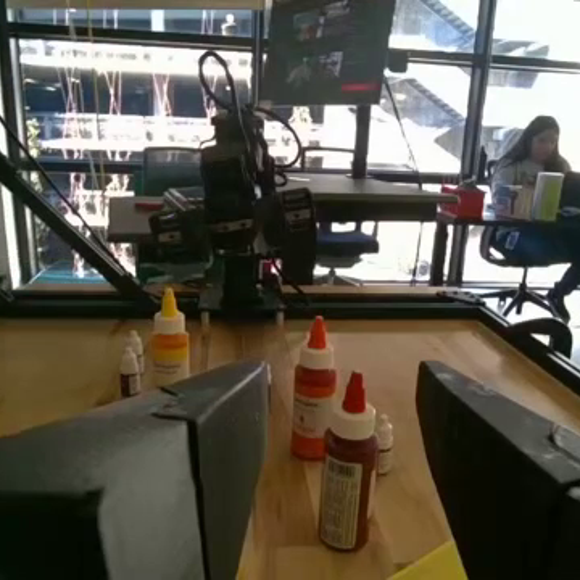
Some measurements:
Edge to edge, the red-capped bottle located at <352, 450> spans 0.031 m.
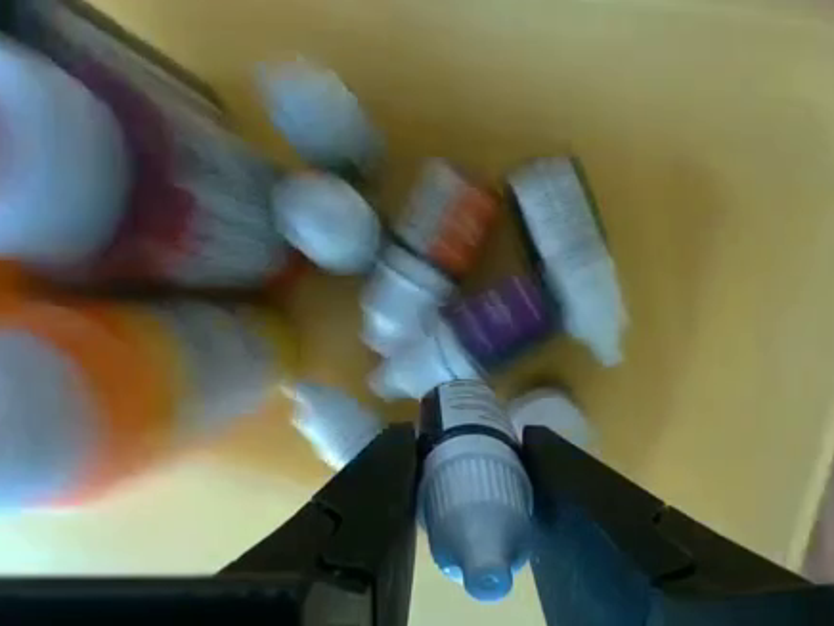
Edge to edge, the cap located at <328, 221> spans 0.019 m.
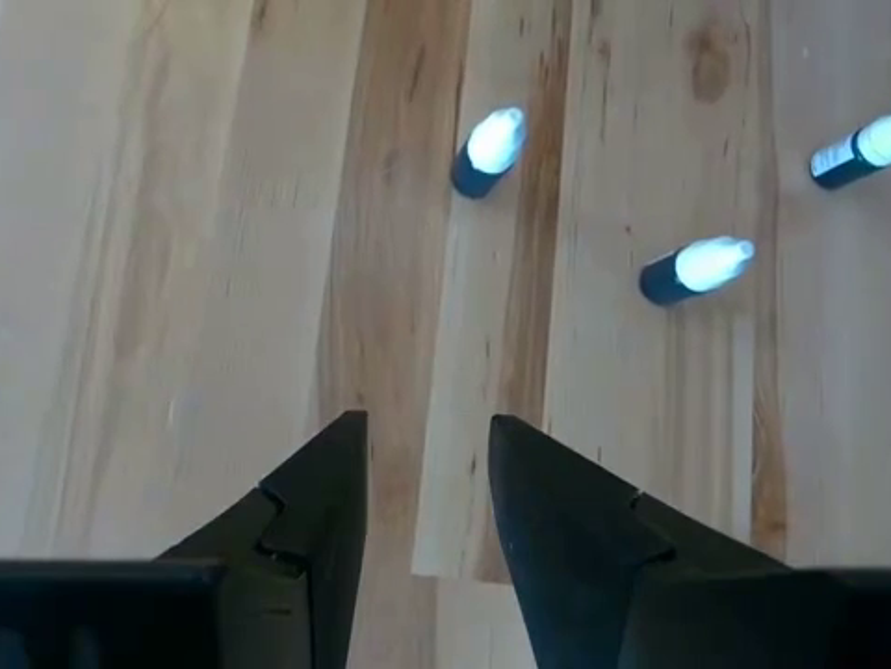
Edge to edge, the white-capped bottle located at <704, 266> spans 0.018 m.
